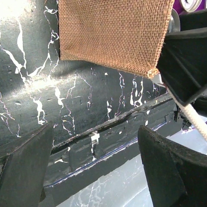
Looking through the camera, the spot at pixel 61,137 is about 289 mm away.
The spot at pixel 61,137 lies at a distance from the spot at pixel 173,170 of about 236 mm.
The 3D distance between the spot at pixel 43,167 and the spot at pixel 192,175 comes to 96 mm.
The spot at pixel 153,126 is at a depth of 461 mm.
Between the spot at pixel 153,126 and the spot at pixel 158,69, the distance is 320 mm.
